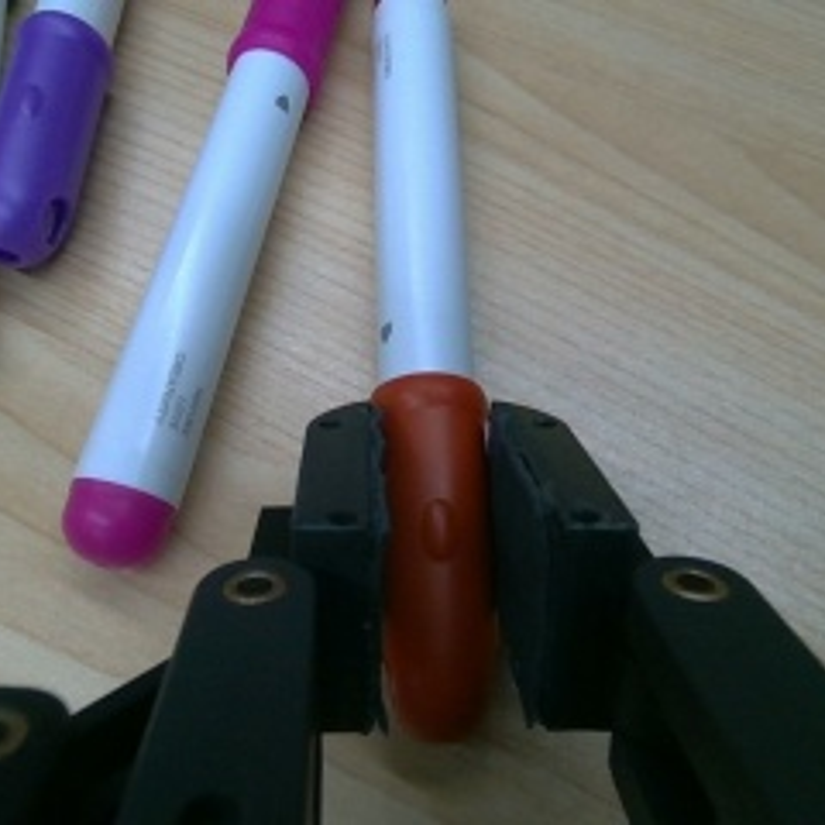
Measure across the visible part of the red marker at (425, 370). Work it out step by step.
True span ≈ 1.2 cm
Opposite edges: (378, 373), (467, 368)
Span in pixels = √((467 - 378)² + (373 - 368)²) = 89 px
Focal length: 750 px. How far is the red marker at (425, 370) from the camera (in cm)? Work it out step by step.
Distance = focal length · true span / span in pixels = 750 · 1.2 / 89 = 10.1 cm
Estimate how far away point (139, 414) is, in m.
0.10
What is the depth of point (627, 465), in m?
0.12
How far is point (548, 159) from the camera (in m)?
0.14
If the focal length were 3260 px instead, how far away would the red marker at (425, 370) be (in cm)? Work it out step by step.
Distance = focal length · true span / span in pixels = 3260 · 1.2 / 89 = 44.0 cm
